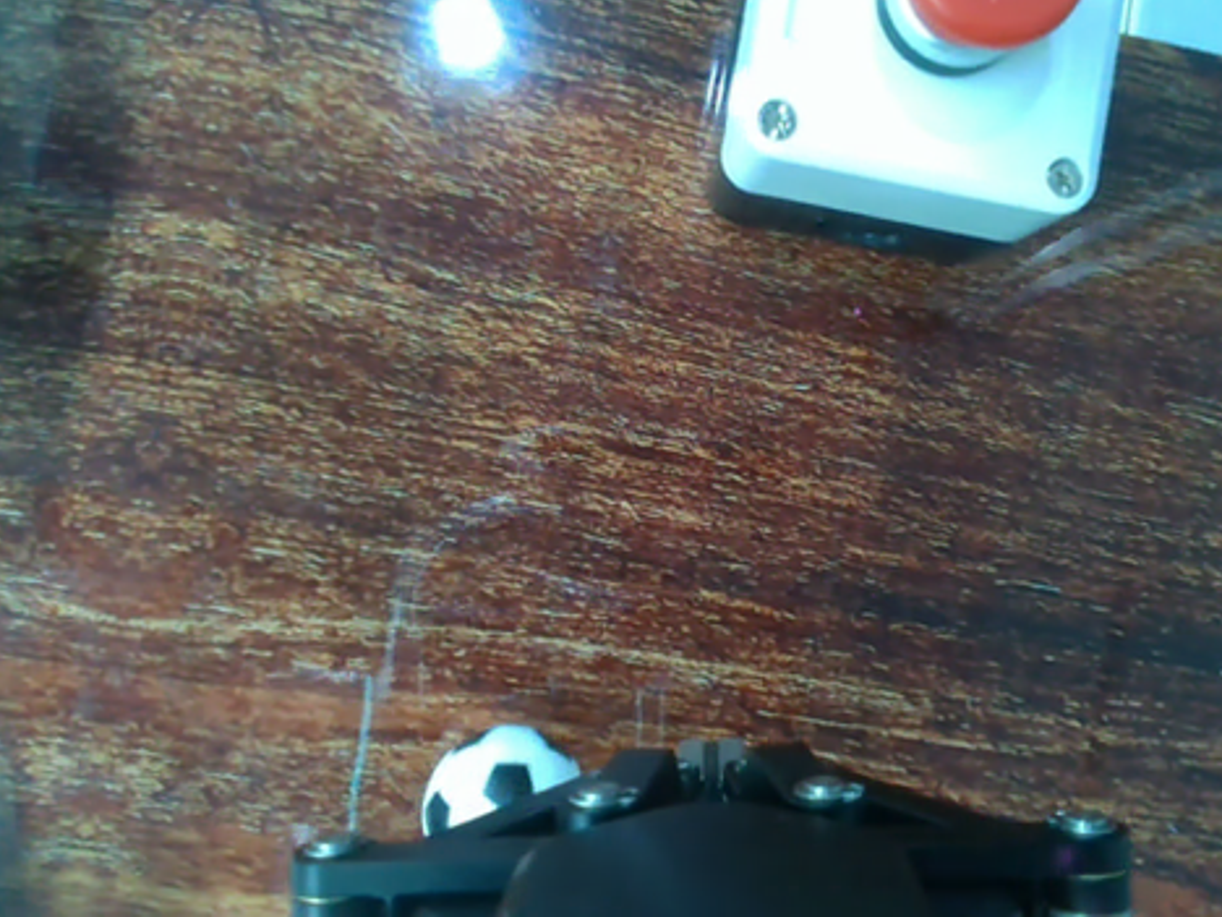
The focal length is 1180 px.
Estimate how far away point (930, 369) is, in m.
0.299
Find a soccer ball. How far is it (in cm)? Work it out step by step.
Location: (507, 764)
Opposite edges: (424, 798), (552, 746)
Apparent size = sqrt((552 - 424)^2 + (798 - 746)^2) = 138 px
Real size: about 3.0 cm
Depth = focal length * real size / apparent size = 1180 * 3.0 / 138 = 25.7 cm
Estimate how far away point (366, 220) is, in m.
0.281
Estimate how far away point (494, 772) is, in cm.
25.3
